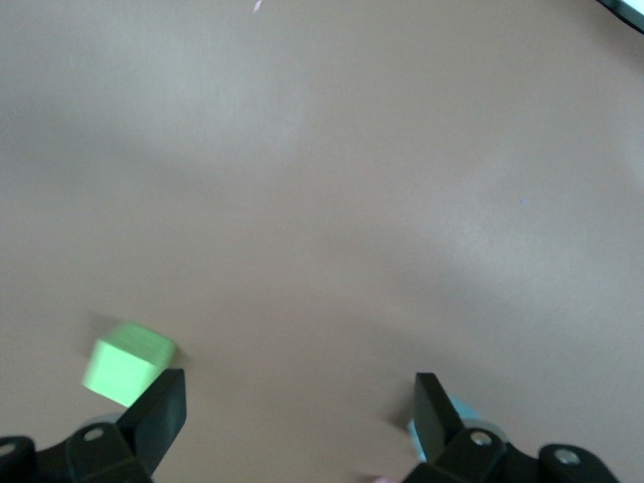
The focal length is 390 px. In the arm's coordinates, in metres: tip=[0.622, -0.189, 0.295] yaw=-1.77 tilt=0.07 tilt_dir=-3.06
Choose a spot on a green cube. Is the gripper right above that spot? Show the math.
Green cube: pixel (131, 357)
Spot straight below the gripper: (311, 260)
Error right in the image ≈ -0.195 m
Error up in the image ≈ -0.094 m
Image right, in the arm's axes = (cos(yaw), sin(yaw)) = (cos(-1.77), sin(-1.77)) = (-0.198, -0.980)
Image up, in the arm's axes = (-sin(yaw), cos(yaw)) = (0.980, -0.198)
Move = error right × image right + error up × image up = -0.195 × (-0.198, -0.980) + (-0.094) × (0.980, -0.198) = (-0.054, 0.210) m
Target = tip + move = (0.622, -0.189) + (-0.054, 0.210) = (0.568, 0.021) m
Distance to move = √((-0.054)² + 0.210²) = 0.217 m
Lined up (within 0.02 m)? 0.217 ≥ 0.02, so no
